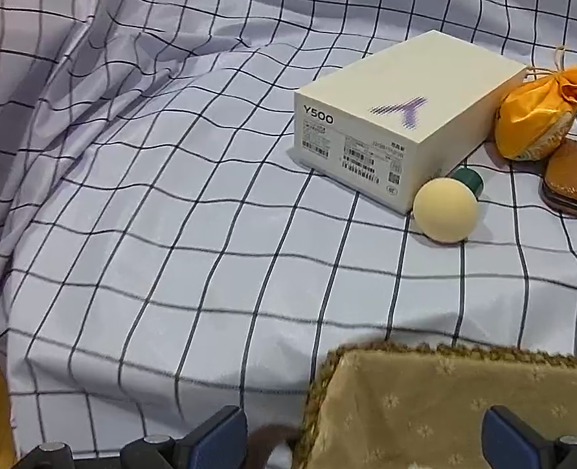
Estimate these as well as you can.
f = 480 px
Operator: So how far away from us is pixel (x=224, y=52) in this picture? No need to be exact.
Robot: 18 in.
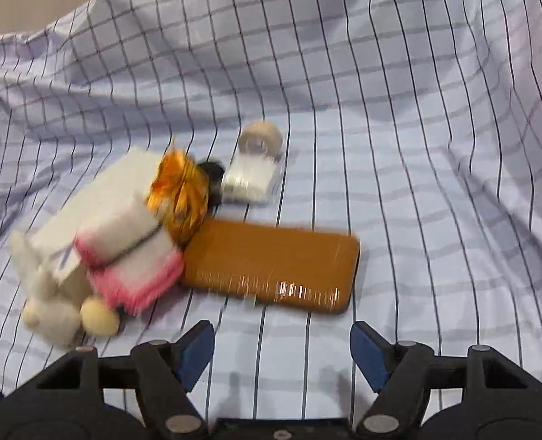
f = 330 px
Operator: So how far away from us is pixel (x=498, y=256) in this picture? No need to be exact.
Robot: 10 in.
